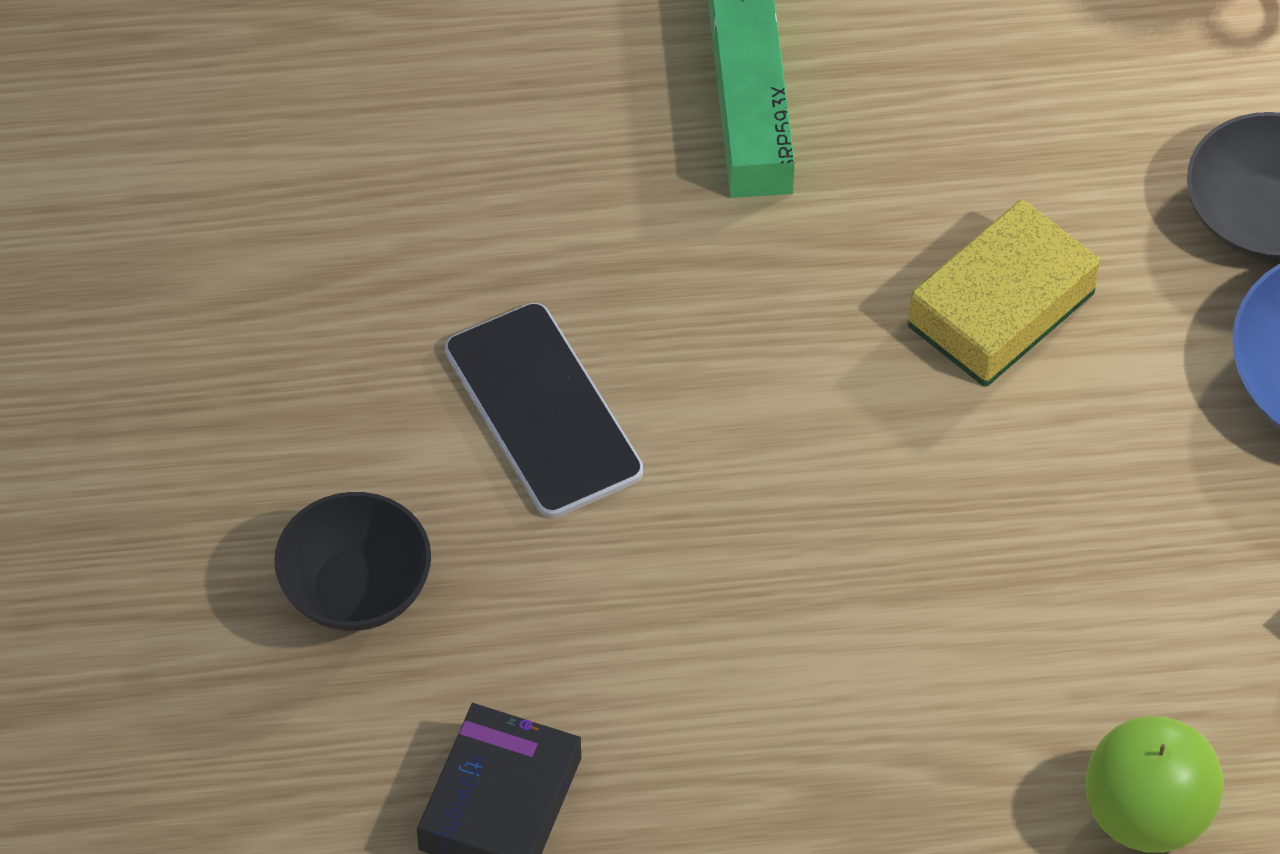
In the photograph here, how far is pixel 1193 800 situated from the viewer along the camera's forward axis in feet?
8.018

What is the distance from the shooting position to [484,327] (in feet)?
8.859

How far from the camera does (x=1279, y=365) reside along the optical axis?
105.80 inches

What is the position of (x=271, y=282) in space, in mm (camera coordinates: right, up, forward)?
(-247, 97, 2730)

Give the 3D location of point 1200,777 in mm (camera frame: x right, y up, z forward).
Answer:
(336, -210, 2447)

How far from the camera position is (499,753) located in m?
2.501

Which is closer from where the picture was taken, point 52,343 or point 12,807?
point 12,807

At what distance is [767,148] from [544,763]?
0.487 m

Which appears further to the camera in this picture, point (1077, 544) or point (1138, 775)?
point (1077, 544)

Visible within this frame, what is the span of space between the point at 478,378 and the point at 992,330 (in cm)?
33.8

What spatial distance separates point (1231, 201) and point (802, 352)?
31.7 centimetres

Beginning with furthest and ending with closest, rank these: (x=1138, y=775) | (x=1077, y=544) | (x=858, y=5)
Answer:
(x=858, y=5)
(x=1077, y=544)
(x=1138, y=775)

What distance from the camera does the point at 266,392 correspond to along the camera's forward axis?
2.682 m

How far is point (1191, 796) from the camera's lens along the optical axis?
244.3 cm

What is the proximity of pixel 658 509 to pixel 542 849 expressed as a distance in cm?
25.8

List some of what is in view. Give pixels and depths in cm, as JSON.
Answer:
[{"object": "bowl", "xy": [352, 560], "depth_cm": 260.6}, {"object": "phone", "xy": [543, 410], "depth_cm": 266.4}]

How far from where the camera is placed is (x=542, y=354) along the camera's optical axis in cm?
268.8

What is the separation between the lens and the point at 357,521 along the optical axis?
8.551ft
